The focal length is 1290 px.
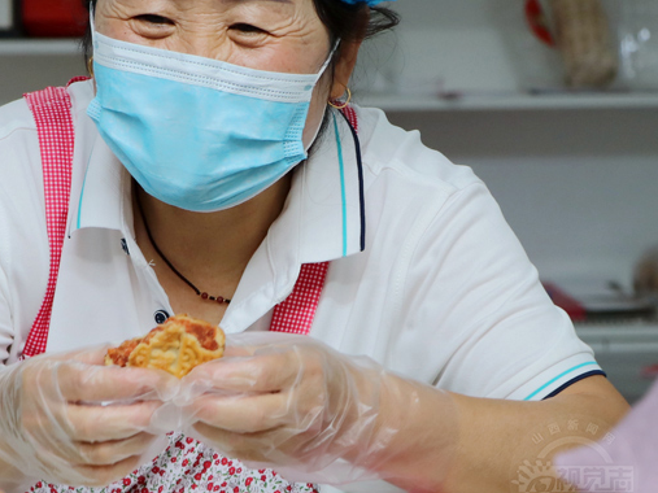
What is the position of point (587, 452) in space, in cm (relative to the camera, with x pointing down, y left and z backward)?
(11, -13, -68)

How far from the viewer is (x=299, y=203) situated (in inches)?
58.9

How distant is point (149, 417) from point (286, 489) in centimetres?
32

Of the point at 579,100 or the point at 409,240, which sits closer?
the point at 409,240

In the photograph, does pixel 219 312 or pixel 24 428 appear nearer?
pixel 24 428

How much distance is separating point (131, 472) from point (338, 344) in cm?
33

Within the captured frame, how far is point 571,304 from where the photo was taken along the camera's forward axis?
10.7ft

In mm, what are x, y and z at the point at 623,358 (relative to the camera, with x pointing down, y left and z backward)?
(273, -713, -3177)

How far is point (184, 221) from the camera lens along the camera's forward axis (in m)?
1.51

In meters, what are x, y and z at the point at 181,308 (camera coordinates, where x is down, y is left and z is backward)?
(0.07, 0.17, -1.51)

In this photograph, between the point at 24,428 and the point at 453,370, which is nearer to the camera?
the point at 24,428

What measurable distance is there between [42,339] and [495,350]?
0.51m

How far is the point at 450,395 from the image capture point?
133cm

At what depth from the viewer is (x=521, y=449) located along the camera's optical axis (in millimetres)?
1330

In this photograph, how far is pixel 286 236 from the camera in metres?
1.48

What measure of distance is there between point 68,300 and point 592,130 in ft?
8.09

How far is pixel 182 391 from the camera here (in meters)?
1.15

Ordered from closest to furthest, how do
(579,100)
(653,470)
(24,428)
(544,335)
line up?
(653,470) < (24,428) < (544,335) < (579,100)

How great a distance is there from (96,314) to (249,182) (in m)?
0.25

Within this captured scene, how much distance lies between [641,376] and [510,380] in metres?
1.79

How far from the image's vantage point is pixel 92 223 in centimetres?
142

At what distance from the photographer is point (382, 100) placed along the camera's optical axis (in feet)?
10.8

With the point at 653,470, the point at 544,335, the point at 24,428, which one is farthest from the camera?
the point at 544,335
